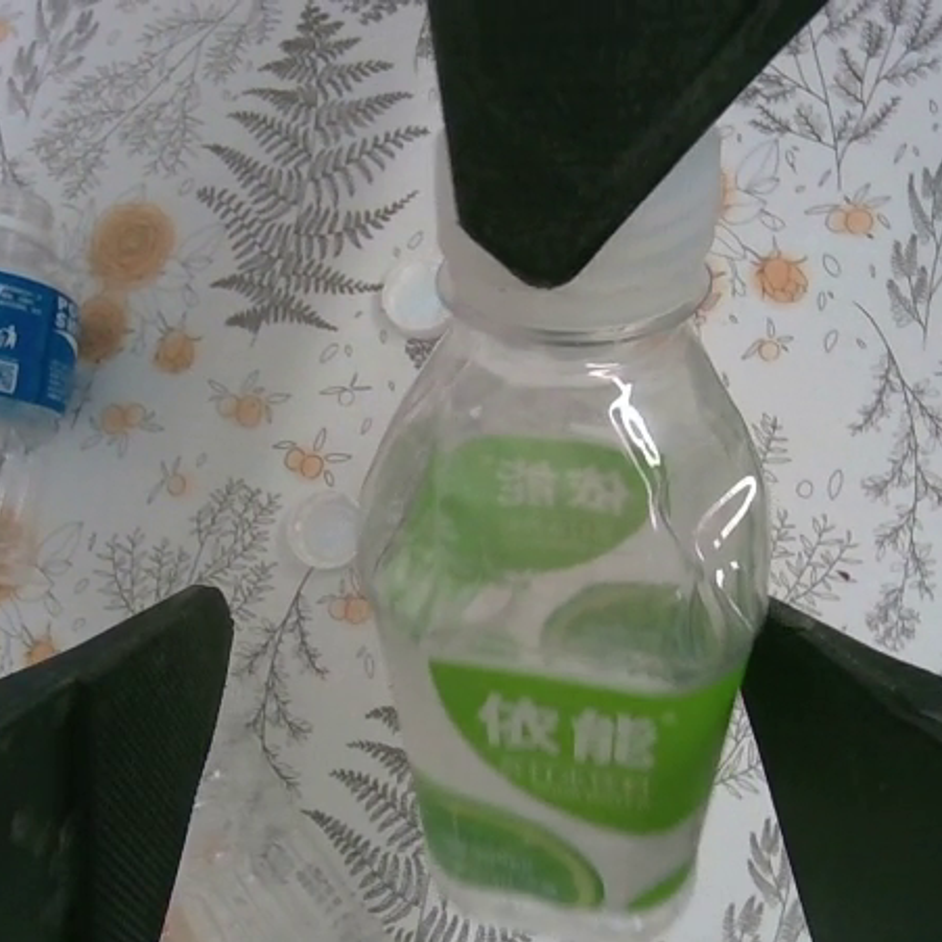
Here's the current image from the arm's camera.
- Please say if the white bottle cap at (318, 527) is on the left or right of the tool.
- Left.
